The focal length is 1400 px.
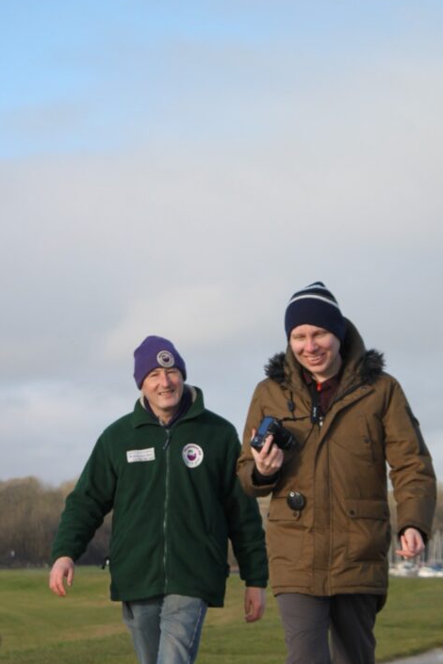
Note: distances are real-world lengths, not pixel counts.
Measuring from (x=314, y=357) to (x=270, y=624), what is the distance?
21.5m

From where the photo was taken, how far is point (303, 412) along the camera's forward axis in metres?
6.59

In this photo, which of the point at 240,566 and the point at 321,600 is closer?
the point at 321,600

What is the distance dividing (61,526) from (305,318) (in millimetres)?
1966

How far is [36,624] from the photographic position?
67395 millimetres

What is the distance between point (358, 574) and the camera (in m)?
6.37

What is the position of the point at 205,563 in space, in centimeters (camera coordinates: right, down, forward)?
(-8, 123, 739)

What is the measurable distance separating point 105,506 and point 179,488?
54 cm

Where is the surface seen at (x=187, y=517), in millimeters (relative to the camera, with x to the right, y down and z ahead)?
(-184, 990, 7447)

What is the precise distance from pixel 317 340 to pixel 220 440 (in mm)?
1221

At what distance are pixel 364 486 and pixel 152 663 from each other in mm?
1775

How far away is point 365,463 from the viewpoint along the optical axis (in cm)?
649

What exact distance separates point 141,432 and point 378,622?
20.8m

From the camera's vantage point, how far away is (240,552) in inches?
302

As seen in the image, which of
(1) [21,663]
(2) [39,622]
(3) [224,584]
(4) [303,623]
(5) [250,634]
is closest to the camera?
(4) [303,623]

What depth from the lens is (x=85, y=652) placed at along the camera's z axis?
2095 cm

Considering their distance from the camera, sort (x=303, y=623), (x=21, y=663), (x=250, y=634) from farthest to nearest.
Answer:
(x=250, y=634)
(x=21, y=663)
(x=303, y=623)

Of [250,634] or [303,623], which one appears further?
[250,634]

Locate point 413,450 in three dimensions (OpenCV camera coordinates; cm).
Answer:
(89, 55, 650)

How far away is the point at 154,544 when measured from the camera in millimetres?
7380

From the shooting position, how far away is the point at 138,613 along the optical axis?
24.4 feet

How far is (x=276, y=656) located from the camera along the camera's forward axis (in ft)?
63.2

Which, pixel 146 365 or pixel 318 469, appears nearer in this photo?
pixel 318 469
